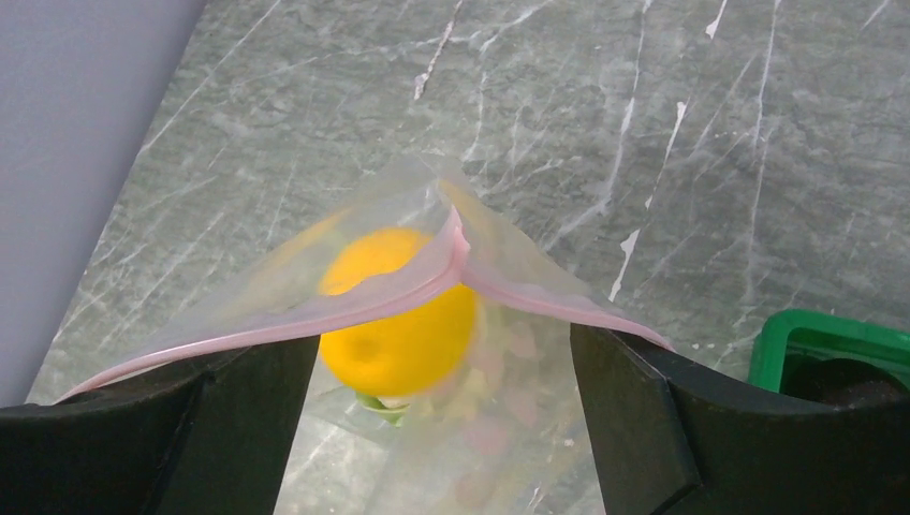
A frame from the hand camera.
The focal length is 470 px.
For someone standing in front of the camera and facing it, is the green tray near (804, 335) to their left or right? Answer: left
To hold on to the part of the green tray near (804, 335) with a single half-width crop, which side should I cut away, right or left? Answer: left
